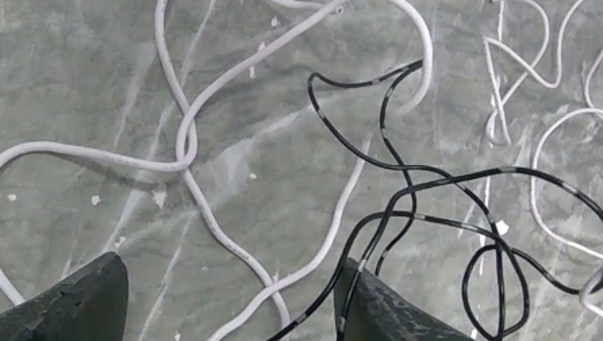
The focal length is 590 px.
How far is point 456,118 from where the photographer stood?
240 millimetres

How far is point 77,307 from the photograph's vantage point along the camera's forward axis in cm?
10.3

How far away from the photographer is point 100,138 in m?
0.170

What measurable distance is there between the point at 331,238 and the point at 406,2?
0.096 meters

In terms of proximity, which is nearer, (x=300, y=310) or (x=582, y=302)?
(x=300, y=310)

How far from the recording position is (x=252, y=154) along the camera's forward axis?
7.65 inches

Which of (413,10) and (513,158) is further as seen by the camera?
(513,158)

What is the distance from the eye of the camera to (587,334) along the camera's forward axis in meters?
0.270

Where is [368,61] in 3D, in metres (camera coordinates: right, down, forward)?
(0.024, -0.040, 0.220)

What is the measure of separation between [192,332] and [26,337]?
0.322 ft

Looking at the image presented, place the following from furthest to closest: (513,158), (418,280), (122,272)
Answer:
(513,158)
(418,280)
(122,272)

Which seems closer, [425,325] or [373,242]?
[425,325]

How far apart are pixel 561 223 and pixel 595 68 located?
0.248 ft

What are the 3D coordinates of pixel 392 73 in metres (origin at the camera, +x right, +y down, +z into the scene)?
(0.034, -0.036, 0.226)

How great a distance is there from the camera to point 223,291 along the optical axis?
0.611ft

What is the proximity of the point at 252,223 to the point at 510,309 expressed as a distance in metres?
0.124

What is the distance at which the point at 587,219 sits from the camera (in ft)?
0.903

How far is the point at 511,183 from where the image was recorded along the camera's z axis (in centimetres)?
25.3

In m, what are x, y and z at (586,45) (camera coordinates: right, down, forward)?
(0.130, -0.057, 0.282)

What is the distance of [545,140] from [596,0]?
0.078 metres

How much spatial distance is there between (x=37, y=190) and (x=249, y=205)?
0.218ft

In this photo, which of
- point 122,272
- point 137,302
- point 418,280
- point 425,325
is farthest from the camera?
point 418,280

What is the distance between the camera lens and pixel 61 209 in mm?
163
